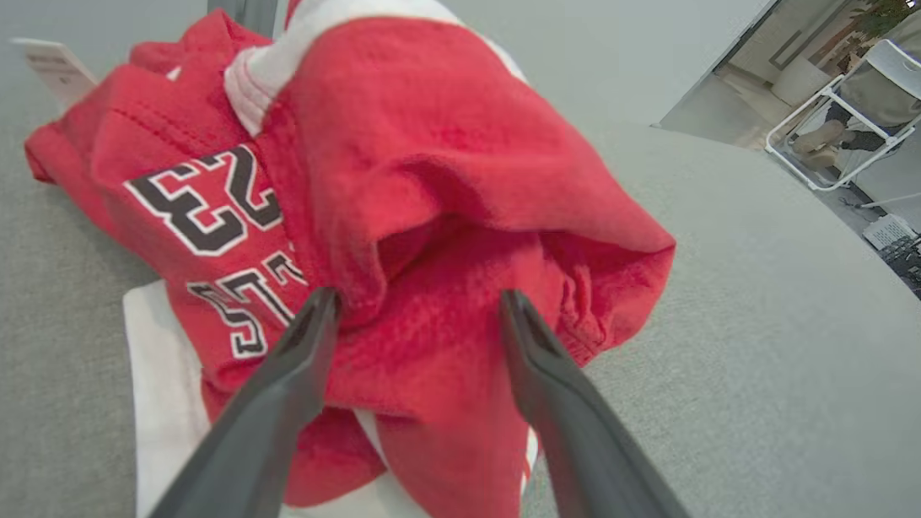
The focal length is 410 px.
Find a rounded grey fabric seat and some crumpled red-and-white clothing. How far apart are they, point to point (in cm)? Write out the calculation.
Rounded grey fabric seat: at (750, 342), depth ≈ 27.7 cm
Crumpled red-and-white clothing: at (436, 131), depth ≈ 9.5 cm
Difference across the image ≈ 24.5 cm
Depth difference = 27.7 - 9.5 = 18.2 cm
Distance = √(difference across the image² + depth difference²) = √(24.5² + 18.2²) = 30.5 cm
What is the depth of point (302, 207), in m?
0.112
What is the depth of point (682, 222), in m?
0.351
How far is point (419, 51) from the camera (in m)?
0.102
